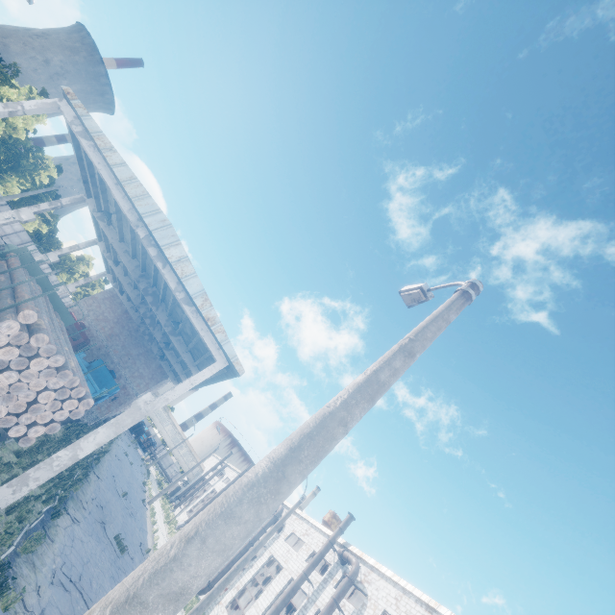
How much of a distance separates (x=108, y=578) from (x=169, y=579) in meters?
16.9

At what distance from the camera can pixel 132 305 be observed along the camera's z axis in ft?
99.7

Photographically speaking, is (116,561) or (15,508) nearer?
(15,508)

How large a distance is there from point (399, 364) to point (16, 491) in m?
12.7

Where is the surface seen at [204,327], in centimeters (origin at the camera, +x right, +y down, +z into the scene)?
(-449, 86, 1336)

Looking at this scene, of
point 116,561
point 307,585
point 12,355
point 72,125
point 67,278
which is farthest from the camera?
point 67,278

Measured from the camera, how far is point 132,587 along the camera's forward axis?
1.98 metres

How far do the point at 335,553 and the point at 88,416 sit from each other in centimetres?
2393

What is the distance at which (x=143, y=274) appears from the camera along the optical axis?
19.4 metres

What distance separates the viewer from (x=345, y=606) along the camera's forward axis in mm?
20203

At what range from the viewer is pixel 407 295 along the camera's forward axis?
7051 millimetres

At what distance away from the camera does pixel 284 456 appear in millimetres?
2615

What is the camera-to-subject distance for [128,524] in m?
21.5

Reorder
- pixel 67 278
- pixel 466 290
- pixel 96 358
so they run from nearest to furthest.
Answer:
pixel 466 290 → pixel 96 358 → pixel 67 278

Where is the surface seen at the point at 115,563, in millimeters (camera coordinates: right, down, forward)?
(-9434, 12603, 15133)

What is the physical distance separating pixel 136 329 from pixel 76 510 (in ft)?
62.4

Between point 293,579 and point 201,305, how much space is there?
25221 mm

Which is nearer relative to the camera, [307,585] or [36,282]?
[36,282]

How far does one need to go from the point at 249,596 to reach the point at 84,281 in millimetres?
55435

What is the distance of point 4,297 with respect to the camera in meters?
7.55

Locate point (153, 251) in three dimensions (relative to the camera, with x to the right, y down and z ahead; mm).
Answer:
(-6642, -2421, 13242)

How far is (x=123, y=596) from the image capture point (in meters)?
1.95

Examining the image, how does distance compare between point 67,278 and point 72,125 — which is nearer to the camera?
point 72,125
